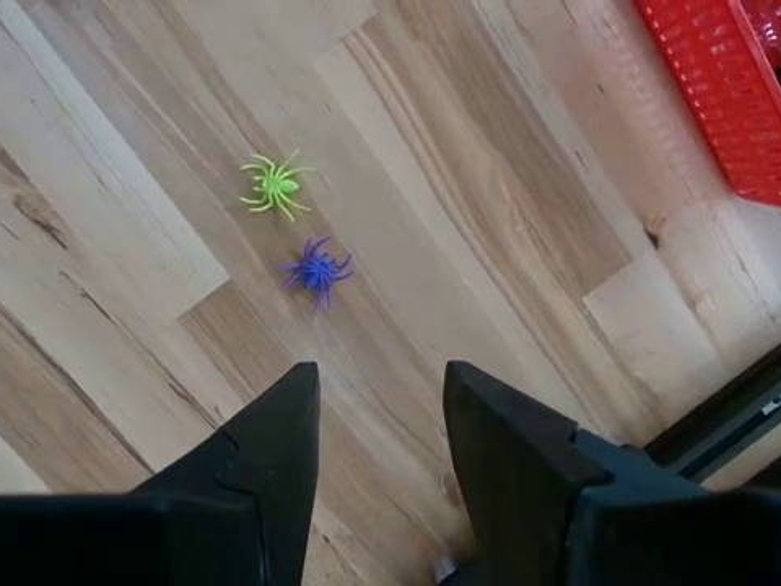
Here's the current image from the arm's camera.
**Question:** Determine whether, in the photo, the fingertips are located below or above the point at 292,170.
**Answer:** below

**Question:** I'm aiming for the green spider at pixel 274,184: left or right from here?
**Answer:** left

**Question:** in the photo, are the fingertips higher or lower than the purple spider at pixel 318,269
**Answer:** lower

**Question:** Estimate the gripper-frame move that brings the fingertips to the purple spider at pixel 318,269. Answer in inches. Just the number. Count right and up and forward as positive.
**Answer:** [-0.8, -0.8, 5.6]

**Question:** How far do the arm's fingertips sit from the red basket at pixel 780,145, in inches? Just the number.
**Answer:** 8.6

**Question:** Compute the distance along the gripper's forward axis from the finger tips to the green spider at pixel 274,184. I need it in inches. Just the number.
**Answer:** 5.9

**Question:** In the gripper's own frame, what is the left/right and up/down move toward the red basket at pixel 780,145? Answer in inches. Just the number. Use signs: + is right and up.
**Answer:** [6.8, 1.5]

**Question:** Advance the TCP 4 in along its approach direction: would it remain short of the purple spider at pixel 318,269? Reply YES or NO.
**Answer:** YES

